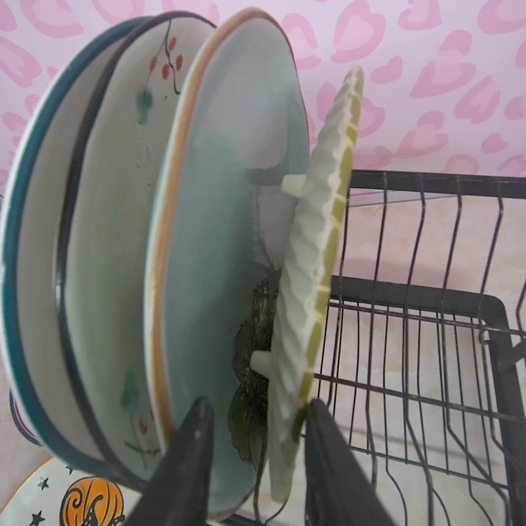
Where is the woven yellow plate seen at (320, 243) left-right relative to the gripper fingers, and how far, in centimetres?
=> Right: 1.7 centimetres.
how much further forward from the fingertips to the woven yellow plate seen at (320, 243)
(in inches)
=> 0.5 inches.
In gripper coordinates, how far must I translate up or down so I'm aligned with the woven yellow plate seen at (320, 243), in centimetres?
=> Up: 4.4 centimetres.
